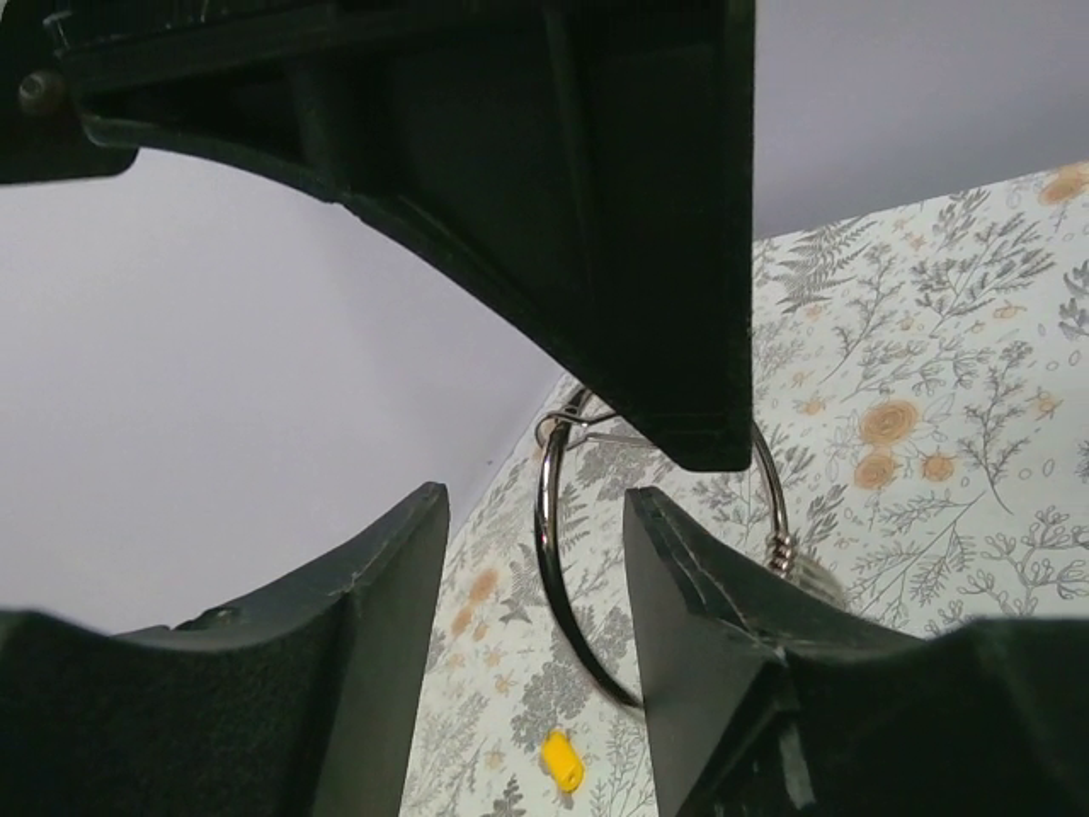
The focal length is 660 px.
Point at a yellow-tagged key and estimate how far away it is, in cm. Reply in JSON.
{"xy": [557, 753], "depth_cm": 46.6}
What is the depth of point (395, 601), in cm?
9.7
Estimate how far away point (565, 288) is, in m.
0.107
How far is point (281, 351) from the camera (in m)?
0.705
